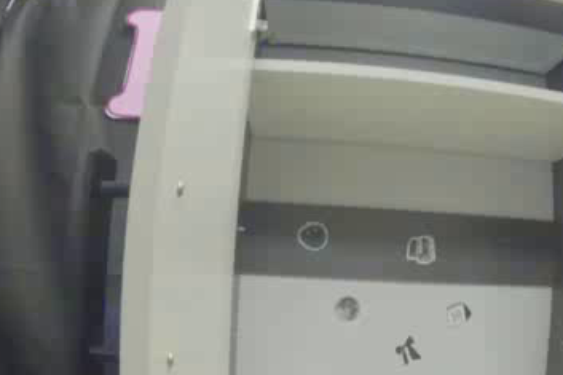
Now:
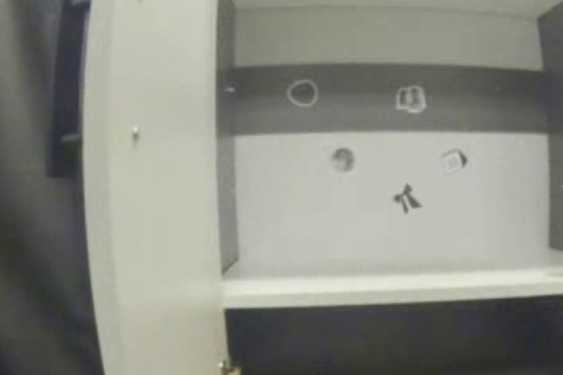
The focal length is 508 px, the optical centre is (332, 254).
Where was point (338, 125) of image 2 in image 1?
[346, 272]
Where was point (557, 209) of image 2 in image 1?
[554, 365]
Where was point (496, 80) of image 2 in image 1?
[507, 231]
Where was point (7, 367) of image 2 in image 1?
out of view
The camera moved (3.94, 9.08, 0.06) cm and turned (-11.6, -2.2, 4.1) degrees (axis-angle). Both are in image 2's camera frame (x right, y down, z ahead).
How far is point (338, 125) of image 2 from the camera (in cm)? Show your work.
Same point in image 1: (346, 272)
Lens distortion: too large to triangulate
Estimated depth ≈ 76.0 cm
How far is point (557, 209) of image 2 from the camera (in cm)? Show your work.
Same point in image 1: (554, 365)
Lens distortion: too large to triangulate
Estimated depth ≈ 75.6 cm
